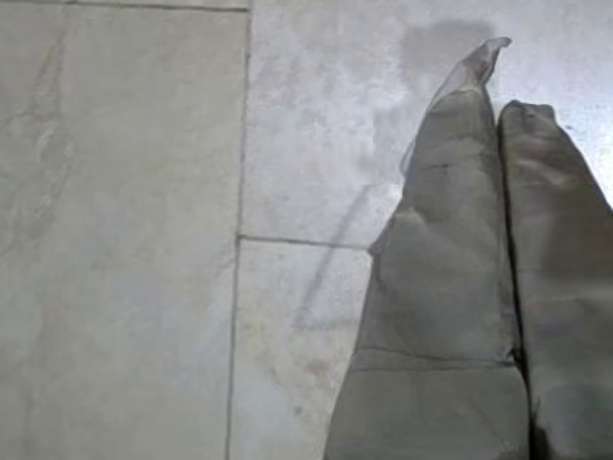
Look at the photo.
In this image, the depth of the point at (66, 323) is roughly 90.2 cm.
In this image, the depth of the point at (186, 54) is roughly 82.6 cm.
In this image, the depth of the point at (546, 54) is roughly 72.5 cm.
In this image, the depth of the point at (266, 237) is roughly 82.6 cm.
In this image, the depth of the point at (277, 30) is roughly 79.6 cm.
In this image, the depth of the point at (236, 164) is roughly 82.6 cm.
The scene depth at the point at (124, 112) is 85.4 cm.
